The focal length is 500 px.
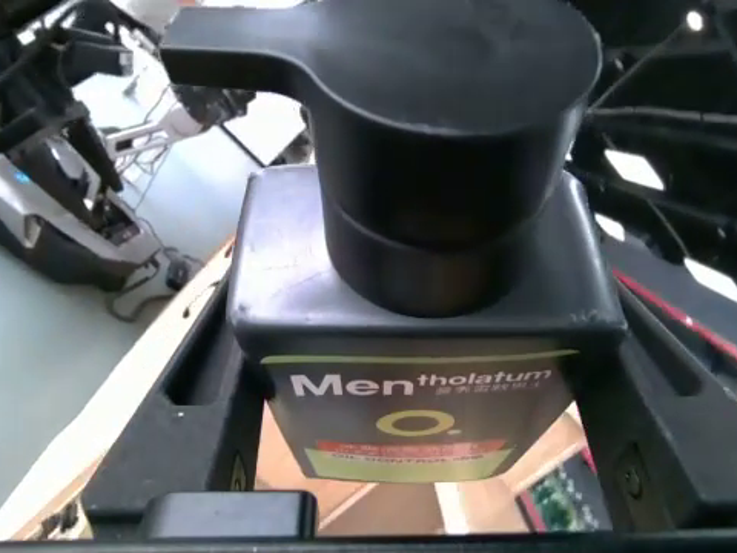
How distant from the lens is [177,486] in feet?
0.212

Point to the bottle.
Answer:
(430, 307)

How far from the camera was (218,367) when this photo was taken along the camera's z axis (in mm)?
85

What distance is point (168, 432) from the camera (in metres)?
0.071

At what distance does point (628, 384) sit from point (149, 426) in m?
0.073

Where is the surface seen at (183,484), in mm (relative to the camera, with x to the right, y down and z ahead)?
(-24, 27, 65)

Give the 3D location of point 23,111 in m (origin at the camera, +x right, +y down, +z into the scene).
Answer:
(-0.294, -0.141, 0.422)

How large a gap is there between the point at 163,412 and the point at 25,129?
458 mm

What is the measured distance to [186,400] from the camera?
80mm

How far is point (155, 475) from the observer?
0.215 ft

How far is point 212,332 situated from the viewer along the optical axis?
0.091 meters

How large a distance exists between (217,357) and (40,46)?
462 millimetres

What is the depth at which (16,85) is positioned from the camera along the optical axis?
0.420m

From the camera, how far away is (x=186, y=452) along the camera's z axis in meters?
0.068
